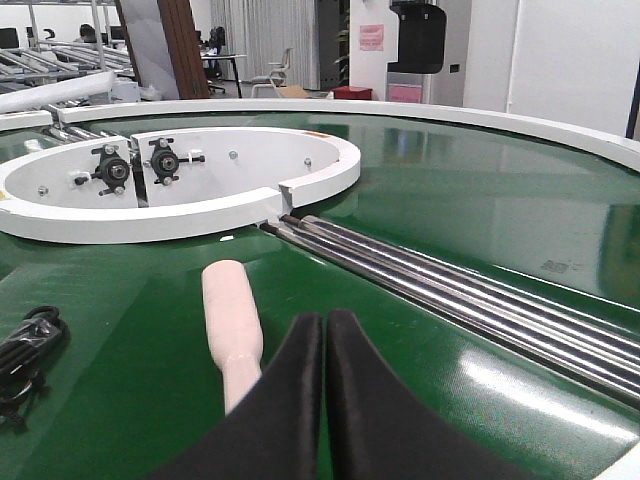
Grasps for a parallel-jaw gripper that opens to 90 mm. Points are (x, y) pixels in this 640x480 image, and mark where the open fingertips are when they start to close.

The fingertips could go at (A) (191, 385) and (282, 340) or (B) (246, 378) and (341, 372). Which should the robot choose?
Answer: A

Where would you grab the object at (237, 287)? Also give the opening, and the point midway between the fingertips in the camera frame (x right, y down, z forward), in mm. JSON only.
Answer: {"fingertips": [[193, 355], [275, 342]], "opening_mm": 60, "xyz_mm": [-63, 93, 366]}

